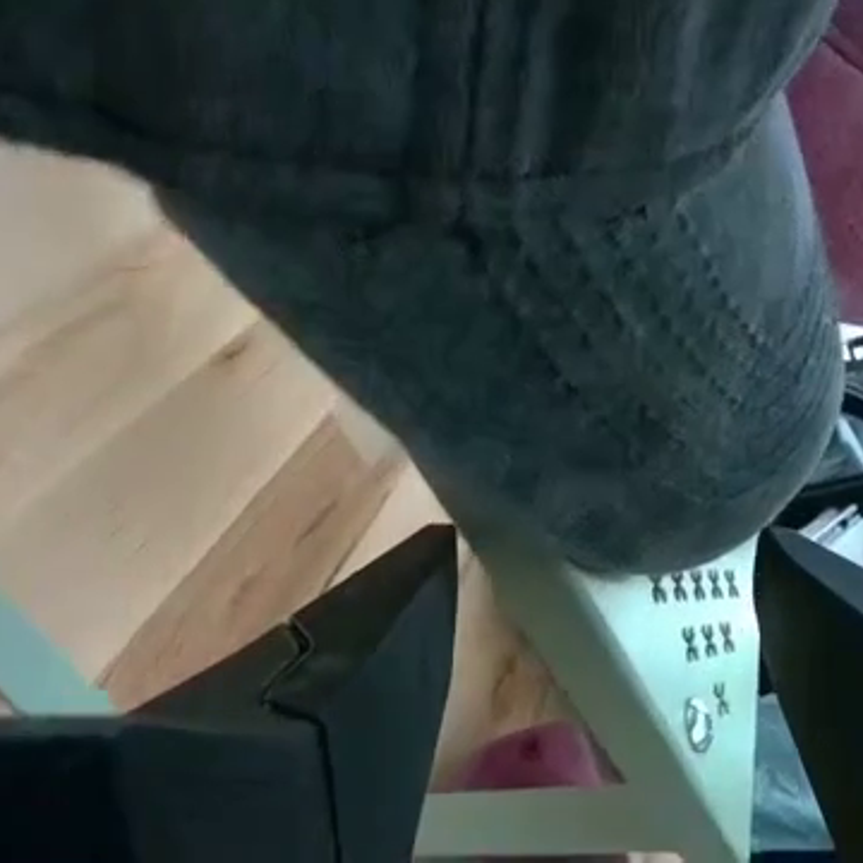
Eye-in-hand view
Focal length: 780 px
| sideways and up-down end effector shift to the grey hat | left 1.4 centimetres, up 5.3 centimetres |
